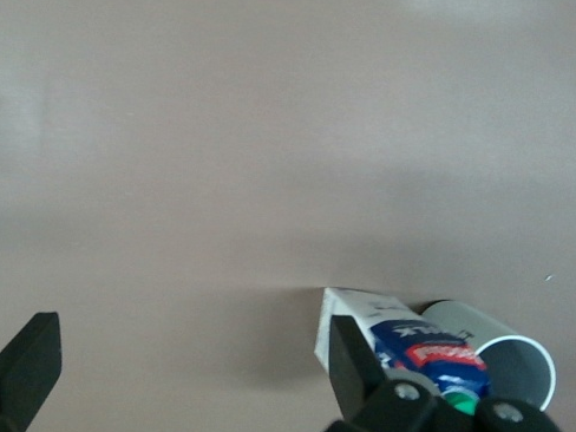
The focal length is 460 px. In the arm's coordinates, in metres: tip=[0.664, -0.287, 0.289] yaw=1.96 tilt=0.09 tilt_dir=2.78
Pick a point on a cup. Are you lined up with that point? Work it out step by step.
Cup: pixel (519, 365)
Going straight down, the gripper lands at: (195, 226)
Error right in the picture ≈ 0.292 m
Error up in the picture ≈ -0.128 m
Picture right, in the arm's axes = (cos(yaw), sin(yaw)) = (cos(1.96), sin(1.96)) = (-0.379, 0.925)
Picture up, in the arm's axes = (-sin(yaw), cos(yaw)) = (-0.925, -0.379)
Move = error right × picture right + error up × picture up = 0.292 × (-0.379, 0.925) + (-0.128) × (-0.925, -0.379) = (0.008, 0.319) m
New position = tip + move = (0.664, -0.287) + (0.008, 0.319) = (0.672, 0.032) m
Distance to move = √(0.008² + 0.319²) = 0.319 m
Lined up (within 0.02 m)? 0.319 ≥ 0.02, so no
